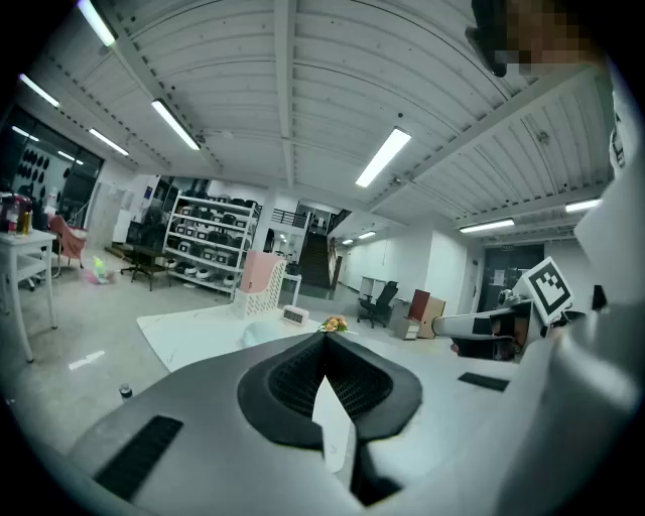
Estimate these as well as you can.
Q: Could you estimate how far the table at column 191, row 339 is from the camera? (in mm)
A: Relative to the camera, the table at column 191, row 339 sits at a depth of 351 mm.
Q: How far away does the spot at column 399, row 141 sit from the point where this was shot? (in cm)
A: The estimated depth of the spot at column 399, row 141 from the camera is 123.7 cm.
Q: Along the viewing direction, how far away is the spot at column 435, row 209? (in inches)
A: Seen from the camera, the spot at column 435, row 209 lies at a depth of 112.5 in.
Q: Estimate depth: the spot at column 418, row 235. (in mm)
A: The camera sees the spot at column 418, row 235 at a depth of 3330 mm.
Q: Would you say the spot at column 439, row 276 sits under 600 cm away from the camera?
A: Yes
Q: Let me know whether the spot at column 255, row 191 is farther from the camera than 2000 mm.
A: Yes
